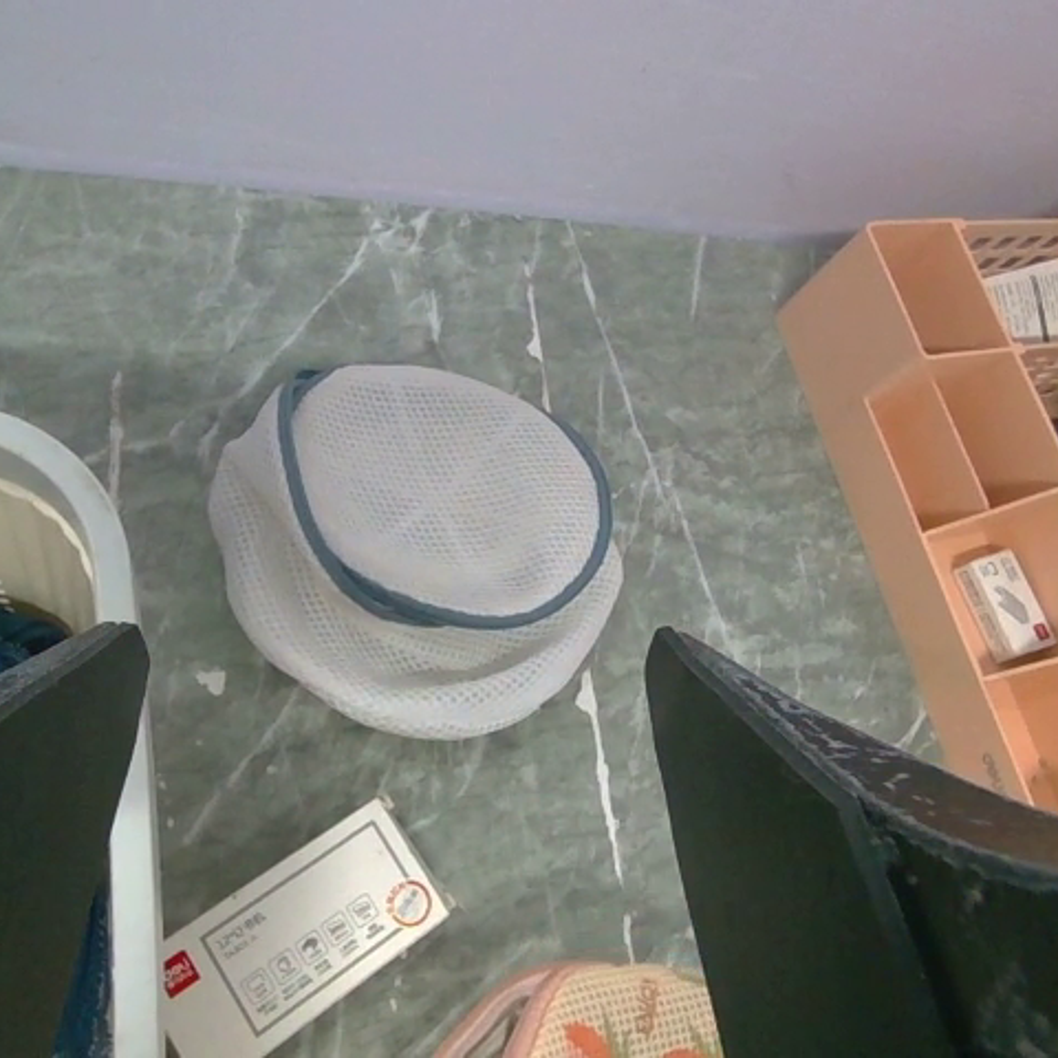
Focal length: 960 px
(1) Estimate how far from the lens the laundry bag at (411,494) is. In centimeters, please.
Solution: Approximately 43.7 cm
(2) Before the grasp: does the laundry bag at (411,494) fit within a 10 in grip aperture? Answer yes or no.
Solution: Yes
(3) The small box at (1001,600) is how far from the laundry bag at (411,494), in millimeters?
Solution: Approximately 321 mm
